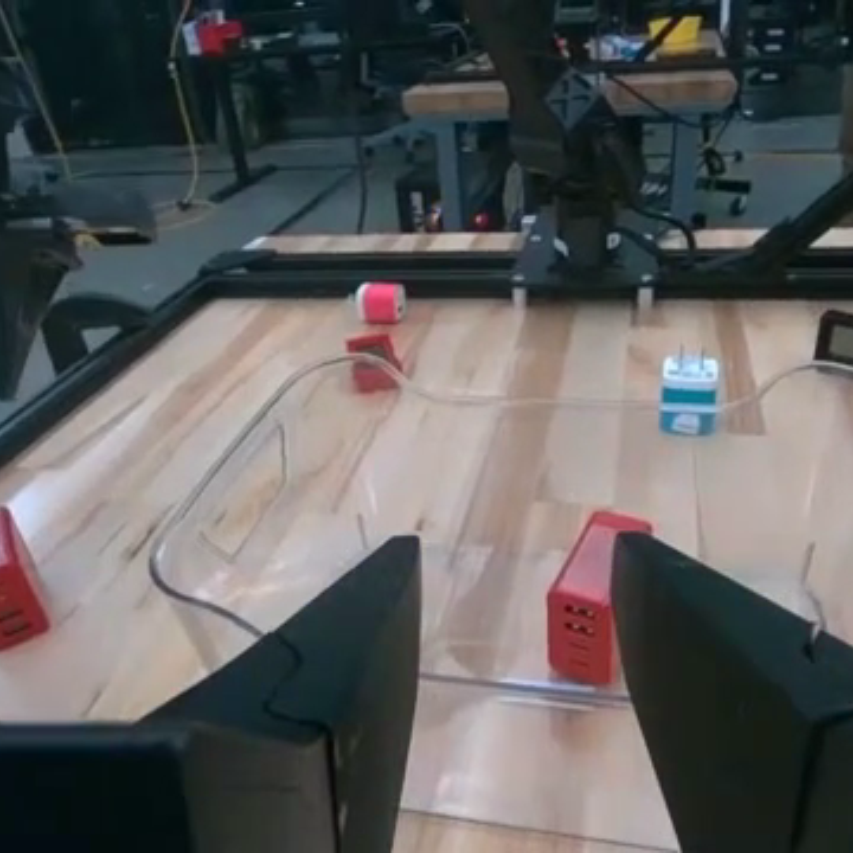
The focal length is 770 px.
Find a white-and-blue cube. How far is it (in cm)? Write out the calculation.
Location: (690, 370)
Edges: (686, 435), (692, 357)
Apparent size = sqrt((692 - 686)**2 + (435 - 357)**2) = 78 px
Real size ~ 4.9 cm
Distance = focal length * real size / apparent size = 770 * 4.9 / 78 = 48.4 cm
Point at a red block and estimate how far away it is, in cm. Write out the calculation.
Location: (579, 605)
Edges: (571, 680), (610, 513)
Apparent size = sqrt((610 - 571)**2 + (680 - 513)**2) = 171 px
Real size ~ 7.4 cm
Distance = focal length * real size / apparent size = 770 * 7.4 / 171 = 33.3 cm
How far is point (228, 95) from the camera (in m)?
4.67
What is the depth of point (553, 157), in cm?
61.0
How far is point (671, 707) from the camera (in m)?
0.09
